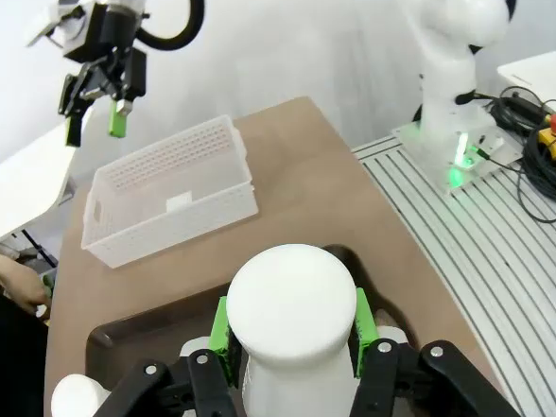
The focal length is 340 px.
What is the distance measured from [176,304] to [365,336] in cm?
34.4

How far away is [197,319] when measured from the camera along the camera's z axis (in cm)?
41.6

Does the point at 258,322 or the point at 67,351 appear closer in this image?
the point at 258,322

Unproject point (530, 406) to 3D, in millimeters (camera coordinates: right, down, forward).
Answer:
(372, 287, 343)

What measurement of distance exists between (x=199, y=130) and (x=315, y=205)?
261 millimetres

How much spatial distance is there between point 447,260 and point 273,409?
0.544 meters

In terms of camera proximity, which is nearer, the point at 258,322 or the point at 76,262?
the point at 258,322

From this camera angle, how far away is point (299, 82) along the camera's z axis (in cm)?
119.4

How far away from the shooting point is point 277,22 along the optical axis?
3.286 feet

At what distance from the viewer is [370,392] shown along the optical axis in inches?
3.27

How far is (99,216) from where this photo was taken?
527 millimetres

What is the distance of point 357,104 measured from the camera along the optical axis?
1.321 m

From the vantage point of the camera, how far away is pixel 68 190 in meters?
0.899

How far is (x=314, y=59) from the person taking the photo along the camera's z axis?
1.138 m

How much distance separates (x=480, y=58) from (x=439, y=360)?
56.23 inches

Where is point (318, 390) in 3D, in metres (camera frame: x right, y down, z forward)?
(0.016, 0.071, 0.120)

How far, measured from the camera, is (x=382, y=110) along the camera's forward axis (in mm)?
1369

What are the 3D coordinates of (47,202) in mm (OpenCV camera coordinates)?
(-544, -17, 686)

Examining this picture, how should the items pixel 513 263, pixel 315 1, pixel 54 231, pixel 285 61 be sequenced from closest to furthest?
pixel 513 263, pixel 315 1, pixel 285 61, pixel 54 231

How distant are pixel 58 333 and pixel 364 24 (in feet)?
4.079

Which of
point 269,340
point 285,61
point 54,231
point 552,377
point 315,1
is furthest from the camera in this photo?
point 54,231

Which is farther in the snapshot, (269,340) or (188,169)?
(188,169)

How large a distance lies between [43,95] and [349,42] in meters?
1.099
